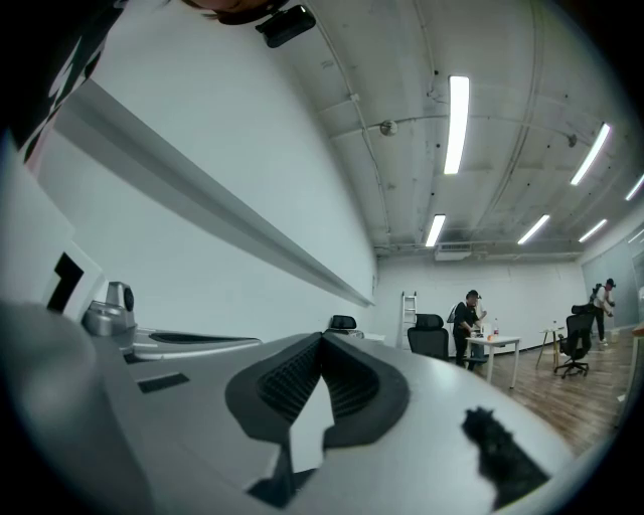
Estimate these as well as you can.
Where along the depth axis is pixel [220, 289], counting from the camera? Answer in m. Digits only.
0.657

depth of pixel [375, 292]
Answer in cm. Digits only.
449.2

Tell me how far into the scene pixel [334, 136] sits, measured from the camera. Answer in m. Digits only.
1.577

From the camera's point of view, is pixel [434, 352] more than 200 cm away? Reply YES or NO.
NO

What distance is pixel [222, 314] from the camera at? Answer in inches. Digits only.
25.6

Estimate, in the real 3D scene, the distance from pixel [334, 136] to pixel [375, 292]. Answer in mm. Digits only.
4143

